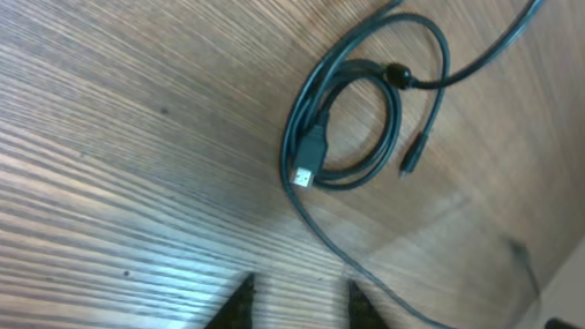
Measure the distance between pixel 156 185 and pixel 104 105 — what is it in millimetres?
57

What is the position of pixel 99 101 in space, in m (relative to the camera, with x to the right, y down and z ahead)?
(-0.098, -0.032, 0.193)

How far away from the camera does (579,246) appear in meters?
0.799

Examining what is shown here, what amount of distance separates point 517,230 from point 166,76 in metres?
0.578

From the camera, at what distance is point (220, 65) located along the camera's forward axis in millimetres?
217

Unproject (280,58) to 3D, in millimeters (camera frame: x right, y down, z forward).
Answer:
(-7, -67, 234)

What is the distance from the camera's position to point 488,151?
42.0 cm

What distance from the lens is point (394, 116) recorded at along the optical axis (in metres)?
0.305

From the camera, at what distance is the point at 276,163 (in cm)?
27.0

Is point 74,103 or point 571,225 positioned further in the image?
point 571,225

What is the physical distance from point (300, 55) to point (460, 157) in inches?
9.50

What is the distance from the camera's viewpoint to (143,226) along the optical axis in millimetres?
238

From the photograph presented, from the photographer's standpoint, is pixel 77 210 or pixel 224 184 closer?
pixel 77 210

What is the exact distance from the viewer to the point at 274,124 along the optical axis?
25.4cm

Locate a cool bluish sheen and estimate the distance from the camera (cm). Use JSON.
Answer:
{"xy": [166, 286], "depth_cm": 26.9}

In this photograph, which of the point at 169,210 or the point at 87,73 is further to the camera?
the point at 169,210

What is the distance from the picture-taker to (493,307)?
0.680 metres

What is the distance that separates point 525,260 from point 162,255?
0.659 m
